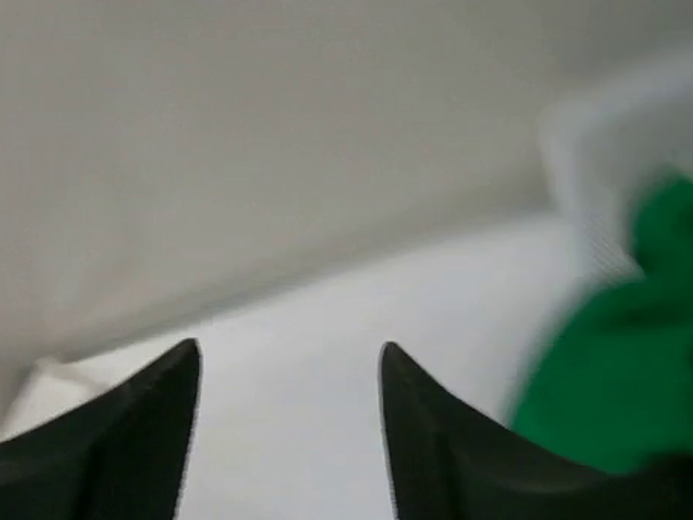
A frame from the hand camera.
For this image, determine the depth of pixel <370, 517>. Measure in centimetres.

~53.5 centimetres

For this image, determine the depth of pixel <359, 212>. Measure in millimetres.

~656 millimetres

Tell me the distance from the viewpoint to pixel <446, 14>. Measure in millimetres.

~445 millimetres

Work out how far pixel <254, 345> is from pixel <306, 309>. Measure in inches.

~3.1 inches

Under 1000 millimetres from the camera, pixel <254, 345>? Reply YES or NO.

YES

